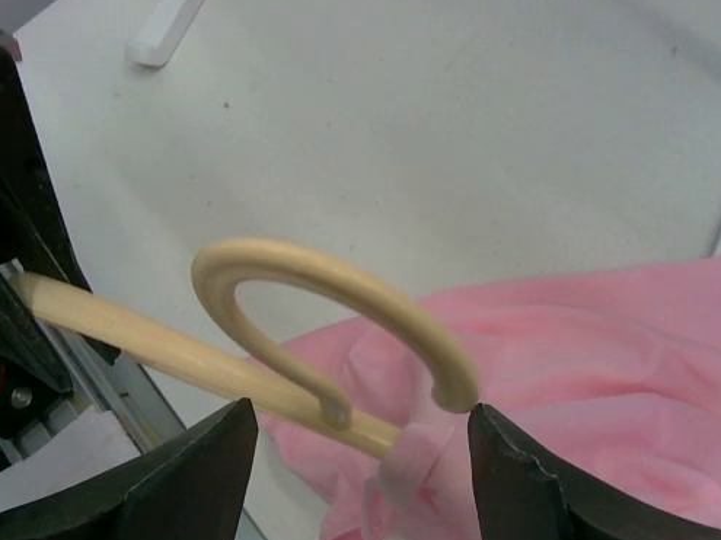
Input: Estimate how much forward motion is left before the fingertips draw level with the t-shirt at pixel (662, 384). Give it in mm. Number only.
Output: 167
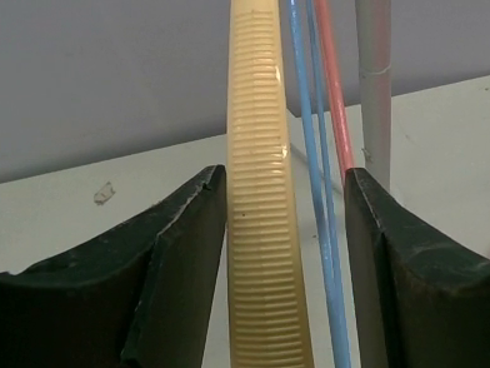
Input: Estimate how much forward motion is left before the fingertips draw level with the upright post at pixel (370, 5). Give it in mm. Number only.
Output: 151
